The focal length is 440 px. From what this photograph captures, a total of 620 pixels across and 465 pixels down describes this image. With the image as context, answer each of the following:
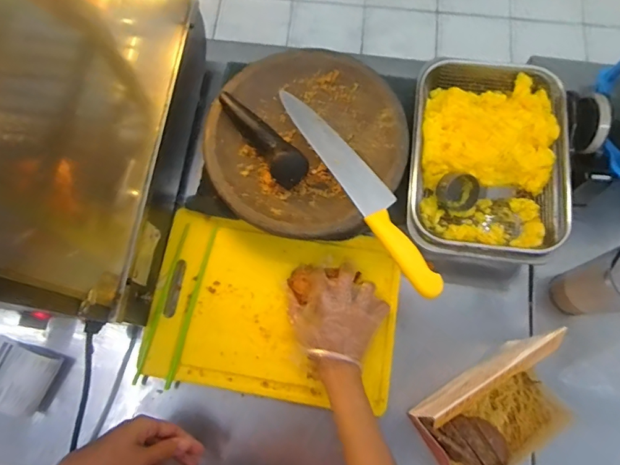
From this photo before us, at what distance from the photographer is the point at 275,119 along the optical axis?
68.9 centimetres

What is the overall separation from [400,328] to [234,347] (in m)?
0.257

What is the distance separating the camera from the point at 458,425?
0.556 m

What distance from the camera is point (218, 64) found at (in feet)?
2.506

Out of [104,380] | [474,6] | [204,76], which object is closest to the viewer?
[104,380]

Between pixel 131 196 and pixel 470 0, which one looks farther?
pixel 470 0

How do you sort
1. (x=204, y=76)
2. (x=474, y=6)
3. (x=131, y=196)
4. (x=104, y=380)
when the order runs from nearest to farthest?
1. (x=131, y=196)
2. (x=104, y=380)
3. (x=204, y=76)
4. (x=474, y=6)

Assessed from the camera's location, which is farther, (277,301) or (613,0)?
(613,0)

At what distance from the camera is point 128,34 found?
21.62 inches

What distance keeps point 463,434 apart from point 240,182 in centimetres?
44.5

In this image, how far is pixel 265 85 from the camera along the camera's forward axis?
681 mm

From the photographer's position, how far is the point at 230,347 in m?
0.615

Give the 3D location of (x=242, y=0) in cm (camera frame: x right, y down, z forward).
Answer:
(-29.3, -99.9, 190.7)

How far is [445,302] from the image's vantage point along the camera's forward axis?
0.672 metres

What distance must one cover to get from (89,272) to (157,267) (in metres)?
0.133

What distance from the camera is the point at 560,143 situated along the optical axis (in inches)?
24.97

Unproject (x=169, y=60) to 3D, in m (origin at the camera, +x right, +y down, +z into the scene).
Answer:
(-0.192, -0.235, 0.605)

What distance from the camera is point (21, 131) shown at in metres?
0.449

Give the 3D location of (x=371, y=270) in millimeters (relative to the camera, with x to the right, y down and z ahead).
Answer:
(91, 56, 654)

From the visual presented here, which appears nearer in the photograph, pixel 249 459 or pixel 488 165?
pixel 249 459

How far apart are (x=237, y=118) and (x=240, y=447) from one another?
460 millimetres

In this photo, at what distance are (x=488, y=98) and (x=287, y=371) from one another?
0.520 metres

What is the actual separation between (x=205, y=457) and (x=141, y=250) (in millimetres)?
287
